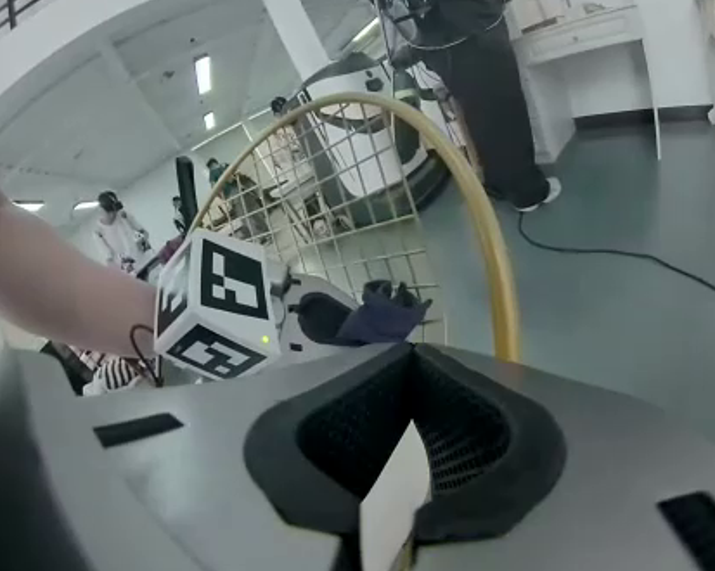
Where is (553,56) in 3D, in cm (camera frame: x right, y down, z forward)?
(89.6, -104.8, 68.9)

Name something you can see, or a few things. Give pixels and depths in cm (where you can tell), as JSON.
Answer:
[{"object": "person", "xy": [456, 61]}, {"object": "cloth", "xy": [380, 314], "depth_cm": 25.3}]

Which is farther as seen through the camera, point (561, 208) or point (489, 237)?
point (561, 208)

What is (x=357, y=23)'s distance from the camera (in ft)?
11.607

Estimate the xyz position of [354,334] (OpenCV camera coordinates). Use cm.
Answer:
(-0.4, 4.8, 26.6)

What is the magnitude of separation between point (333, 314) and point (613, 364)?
2.158ft

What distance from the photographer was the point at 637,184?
2.159 feet

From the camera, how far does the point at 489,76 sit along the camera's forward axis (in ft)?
2.209

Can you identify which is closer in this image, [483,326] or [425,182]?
[483,326]

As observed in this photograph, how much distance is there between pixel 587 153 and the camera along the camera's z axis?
990mm

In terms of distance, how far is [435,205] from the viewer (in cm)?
159.8

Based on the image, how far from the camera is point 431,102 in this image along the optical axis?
1484 millimetres

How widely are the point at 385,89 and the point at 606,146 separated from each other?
1444 mm

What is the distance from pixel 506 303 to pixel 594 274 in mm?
831

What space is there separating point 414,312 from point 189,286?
0.196m

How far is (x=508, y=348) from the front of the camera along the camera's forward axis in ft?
0.336

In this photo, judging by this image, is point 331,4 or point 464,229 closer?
point 464,229

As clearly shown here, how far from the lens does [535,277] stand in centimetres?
75.8
